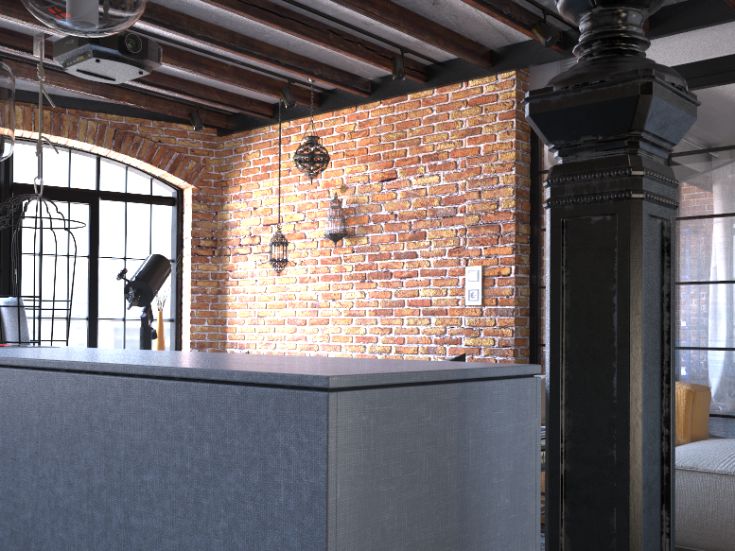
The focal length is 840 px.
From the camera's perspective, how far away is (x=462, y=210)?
5.65m

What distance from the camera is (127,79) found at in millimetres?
4313

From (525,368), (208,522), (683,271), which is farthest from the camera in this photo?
(683,271)

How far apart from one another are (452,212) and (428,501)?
14.6ft

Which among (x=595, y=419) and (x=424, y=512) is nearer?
(x=595, y=419)

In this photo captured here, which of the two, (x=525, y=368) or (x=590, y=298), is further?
(x=525, y=368)

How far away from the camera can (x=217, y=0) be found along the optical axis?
4436 millimetres

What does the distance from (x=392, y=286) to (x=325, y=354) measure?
82 cm

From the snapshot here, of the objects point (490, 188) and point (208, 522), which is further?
point (490, 188)

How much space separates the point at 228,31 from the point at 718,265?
3.18 m

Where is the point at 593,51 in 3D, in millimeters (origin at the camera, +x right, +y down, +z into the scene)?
(337, -334, 1276)

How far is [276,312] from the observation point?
6770mm

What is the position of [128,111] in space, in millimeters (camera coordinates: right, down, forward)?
(-1959, -1337, 6905)

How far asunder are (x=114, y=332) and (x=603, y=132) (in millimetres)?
43884

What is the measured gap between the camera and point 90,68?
13.6 feet

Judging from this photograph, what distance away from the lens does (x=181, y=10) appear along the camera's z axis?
4873mm

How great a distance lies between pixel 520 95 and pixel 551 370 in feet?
14.7

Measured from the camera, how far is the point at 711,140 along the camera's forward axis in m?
4.82

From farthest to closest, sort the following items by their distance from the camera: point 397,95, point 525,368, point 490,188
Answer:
point 397,95 → point 490,188 → point 525,368

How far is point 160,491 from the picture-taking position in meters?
1.41

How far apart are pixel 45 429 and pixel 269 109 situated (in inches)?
213

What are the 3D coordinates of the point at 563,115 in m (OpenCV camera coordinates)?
(0.29, -0.23, 1.25)

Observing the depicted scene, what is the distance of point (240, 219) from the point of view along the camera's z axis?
7115 mm
